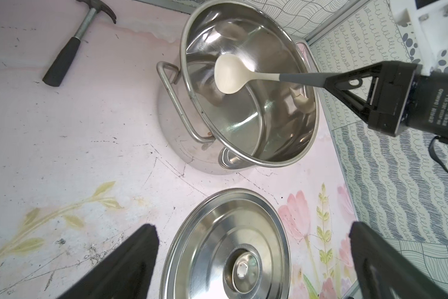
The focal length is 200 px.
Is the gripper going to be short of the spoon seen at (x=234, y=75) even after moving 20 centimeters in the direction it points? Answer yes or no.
yes

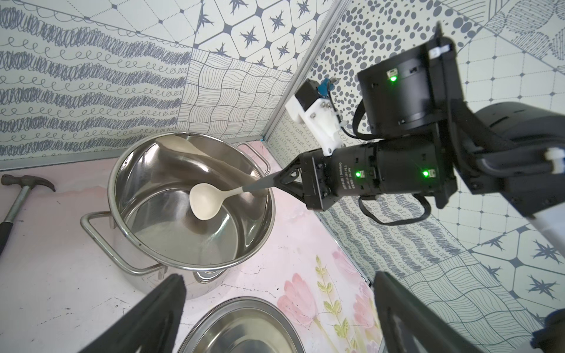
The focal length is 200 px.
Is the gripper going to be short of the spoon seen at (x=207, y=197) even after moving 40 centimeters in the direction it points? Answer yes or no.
no

